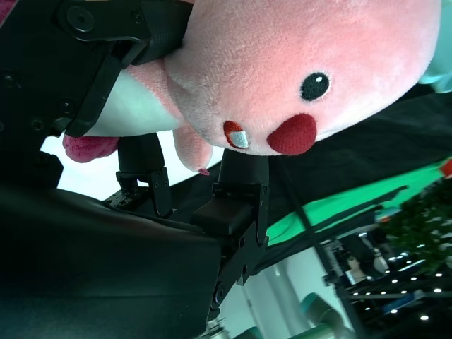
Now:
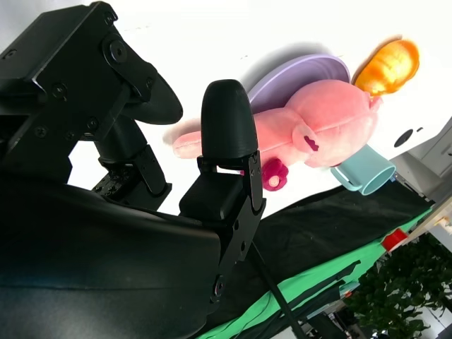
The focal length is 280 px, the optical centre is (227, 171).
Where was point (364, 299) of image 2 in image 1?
[400, 223]
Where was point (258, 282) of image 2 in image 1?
[282, 202]
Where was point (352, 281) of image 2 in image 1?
[392, 206]
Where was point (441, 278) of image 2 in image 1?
out of view
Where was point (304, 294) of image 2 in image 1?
[335, 217]
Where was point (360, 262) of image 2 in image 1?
[407, 187]
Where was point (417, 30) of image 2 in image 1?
out of view
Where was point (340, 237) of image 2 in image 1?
[386, 158]
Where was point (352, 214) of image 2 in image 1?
[407, 131]
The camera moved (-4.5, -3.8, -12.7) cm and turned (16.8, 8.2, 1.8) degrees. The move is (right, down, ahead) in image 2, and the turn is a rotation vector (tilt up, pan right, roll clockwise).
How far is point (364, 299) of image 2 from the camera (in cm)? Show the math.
In image 1: (400, 223)
Lens distortion: small
Without the rotation = (400, 223) rotated by (-16.8, -8.2, -1.8) degrees = (365, 302)
Shift in y = 302 − 299 = 3 px, too small to triangulate
Depth by eye ≈ 338.7 cm
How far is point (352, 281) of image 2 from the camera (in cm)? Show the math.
In image 1: (392, 206)
Lens distortion: small
Without the rotation = (392, 206) rotated by (-16.8, -8.2, -1.8) degrees = (354, 284)
Shift in y = 284 − 281 = 3 px, too small to triangulate
Depth by eye ≈ 135.5 cm
